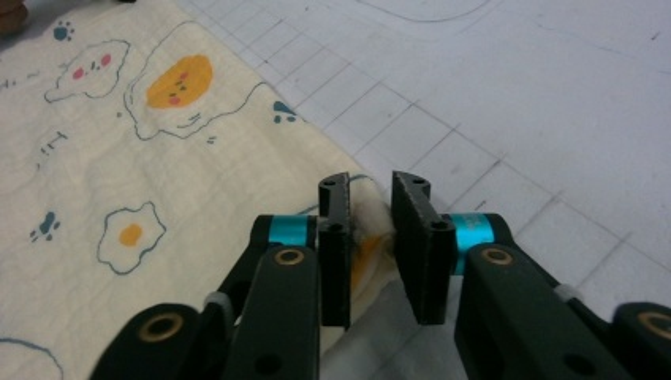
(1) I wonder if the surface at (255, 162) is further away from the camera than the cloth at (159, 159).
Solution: No.
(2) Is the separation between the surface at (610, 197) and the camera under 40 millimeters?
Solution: No.
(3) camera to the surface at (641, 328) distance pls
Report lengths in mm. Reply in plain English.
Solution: The camera's distance to the surface at (641, 328) comes out to 50 millimeters.
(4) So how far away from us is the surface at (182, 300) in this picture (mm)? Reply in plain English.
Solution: The surface at (182, 300) sits 104 millimeters from the camera.
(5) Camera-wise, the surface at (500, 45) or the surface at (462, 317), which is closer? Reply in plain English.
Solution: From the camera's viewpoint, the closer of the surface at (500, 45) and the surface at (462, 317) is the surface at (462, 317).
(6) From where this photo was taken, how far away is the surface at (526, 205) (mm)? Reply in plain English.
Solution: The range from the camera to the surface at (526, 205) is 103 millimeters.
